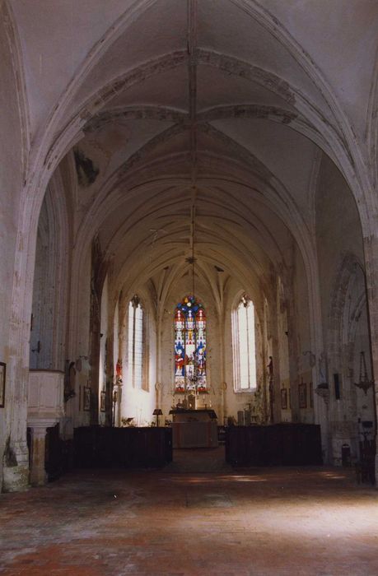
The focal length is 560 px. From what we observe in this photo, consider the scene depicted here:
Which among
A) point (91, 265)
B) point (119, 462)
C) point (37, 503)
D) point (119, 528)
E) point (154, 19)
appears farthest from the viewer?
point (91, 265)

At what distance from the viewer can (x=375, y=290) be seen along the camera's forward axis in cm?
1048

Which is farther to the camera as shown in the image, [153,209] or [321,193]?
[153,209]

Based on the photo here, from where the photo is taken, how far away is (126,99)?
13.4 m

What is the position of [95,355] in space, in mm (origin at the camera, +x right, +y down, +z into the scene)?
(-3104, 2238, 18672)

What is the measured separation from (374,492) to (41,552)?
6084mm

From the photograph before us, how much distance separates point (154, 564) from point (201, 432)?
16.5 m

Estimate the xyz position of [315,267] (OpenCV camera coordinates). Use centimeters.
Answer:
(363, -60, 1603)

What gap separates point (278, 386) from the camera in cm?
2144

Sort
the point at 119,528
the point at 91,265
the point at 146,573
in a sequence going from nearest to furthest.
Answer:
the point at 146,573, the point at 119,528, the point at 91,265

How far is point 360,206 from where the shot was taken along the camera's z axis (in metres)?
11.1

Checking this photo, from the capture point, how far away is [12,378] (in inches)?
387

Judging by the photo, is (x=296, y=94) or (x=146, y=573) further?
(x=296, y=94)

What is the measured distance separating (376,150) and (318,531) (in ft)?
25.1

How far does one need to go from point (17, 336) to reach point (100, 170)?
7088 millimetres

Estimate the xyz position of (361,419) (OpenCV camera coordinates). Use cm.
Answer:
(458, 350, 1490)

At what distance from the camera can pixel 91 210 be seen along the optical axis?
52.5 feet

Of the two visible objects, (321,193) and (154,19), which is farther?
(321,193)

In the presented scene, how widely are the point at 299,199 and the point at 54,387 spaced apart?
9124 millimetres

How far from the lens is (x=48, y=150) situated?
1141 cm

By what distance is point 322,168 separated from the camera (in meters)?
15.2

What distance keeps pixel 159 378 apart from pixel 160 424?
2.52 meters

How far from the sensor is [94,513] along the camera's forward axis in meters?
7.73
